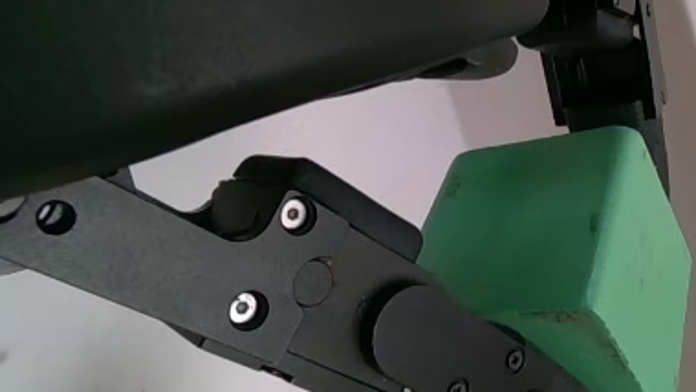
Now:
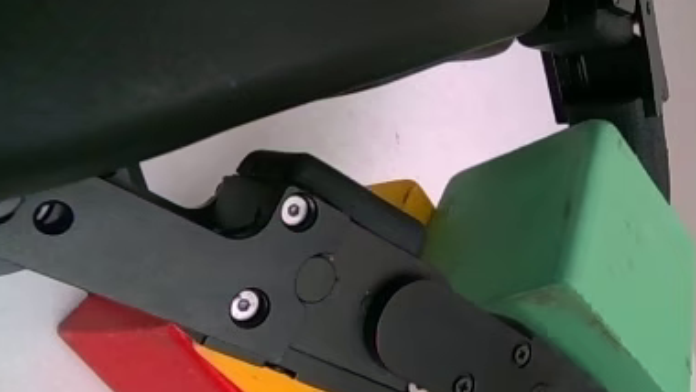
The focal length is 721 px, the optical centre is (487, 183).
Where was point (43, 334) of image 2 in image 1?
out of view
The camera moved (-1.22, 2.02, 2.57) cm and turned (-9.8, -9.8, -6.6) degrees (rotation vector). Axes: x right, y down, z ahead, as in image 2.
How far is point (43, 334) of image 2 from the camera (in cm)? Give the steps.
Same point in image 1: out of view, so can't triangulate
Depth by eye ≈ 16.7 cm
